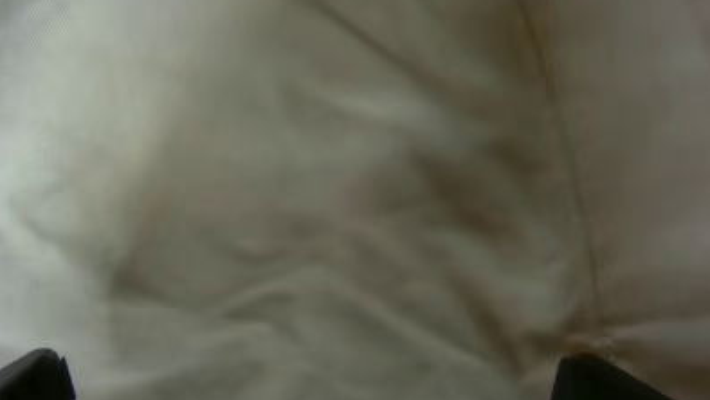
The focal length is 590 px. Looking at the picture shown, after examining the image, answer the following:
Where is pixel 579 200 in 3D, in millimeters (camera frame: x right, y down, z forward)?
(48, 0, 129)

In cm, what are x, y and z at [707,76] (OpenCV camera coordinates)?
(7.0, -2.5, 12.0)

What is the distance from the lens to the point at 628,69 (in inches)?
4.78

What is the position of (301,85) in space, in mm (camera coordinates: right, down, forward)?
(-12, -26, 131)

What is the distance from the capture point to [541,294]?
5.15 inches

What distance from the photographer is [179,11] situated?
0.129m

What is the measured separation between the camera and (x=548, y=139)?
0.415 ft

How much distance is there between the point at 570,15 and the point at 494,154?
0.032 meters

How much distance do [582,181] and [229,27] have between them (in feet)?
0.276

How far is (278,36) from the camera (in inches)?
5.09

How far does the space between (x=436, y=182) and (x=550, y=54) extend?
0.116ft

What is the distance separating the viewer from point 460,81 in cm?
12.6

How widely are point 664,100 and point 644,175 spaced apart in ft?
0.052

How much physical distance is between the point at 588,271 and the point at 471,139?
3.8 cm

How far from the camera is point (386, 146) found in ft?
0.425

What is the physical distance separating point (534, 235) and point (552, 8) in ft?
0.156

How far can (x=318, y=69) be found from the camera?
5.11 inches

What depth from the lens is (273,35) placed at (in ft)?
0.424
